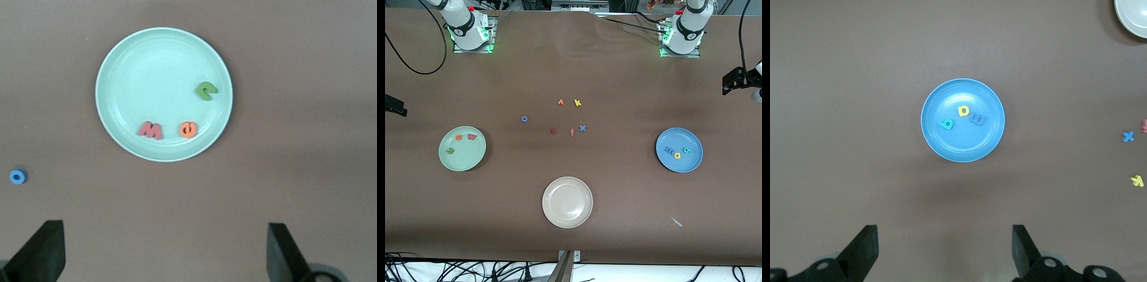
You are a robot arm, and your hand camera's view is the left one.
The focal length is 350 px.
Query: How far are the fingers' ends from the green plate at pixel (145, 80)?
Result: 367mm
